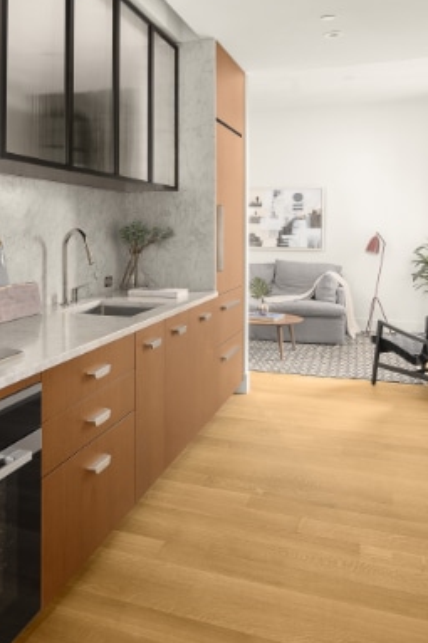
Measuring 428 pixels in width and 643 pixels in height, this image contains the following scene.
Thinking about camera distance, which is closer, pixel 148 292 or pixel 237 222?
pixel 148 292

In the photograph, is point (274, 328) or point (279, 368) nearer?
point (279, 368)

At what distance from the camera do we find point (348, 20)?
3965 mm

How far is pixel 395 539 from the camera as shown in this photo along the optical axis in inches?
118

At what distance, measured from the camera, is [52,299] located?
11.0 feet

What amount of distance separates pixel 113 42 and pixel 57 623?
8.32 feet

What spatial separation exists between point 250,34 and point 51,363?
303cm

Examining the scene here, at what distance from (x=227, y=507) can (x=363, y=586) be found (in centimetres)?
74

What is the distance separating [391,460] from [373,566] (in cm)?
123

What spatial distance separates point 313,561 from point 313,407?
7.15 feet

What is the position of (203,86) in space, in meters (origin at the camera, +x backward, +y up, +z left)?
(-4.21, 1.55, 0.06)

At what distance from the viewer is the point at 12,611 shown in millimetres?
1964

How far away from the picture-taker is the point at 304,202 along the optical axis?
27.0 feet

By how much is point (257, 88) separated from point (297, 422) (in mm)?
3893

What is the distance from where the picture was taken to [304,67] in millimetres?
5045

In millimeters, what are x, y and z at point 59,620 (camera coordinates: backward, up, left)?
(-2269, -951, 509)

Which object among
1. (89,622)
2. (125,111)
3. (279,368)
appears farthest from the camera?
(279,368)

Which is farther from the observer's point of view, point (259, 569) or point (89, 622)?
point (259, 569)

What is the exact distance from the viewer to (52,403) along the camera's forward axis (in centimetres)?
208

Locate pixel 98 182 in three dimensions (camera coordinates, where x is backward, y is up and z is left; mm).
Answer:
(-3378, 735, 608)

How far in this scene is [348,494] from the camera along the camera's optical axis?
135 inches

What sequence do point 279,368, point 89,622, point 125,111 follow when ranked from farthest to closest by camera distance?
1. point 279,368
2. point 125,111
3. point 89,622

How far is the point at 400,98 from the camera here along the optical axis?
759cm
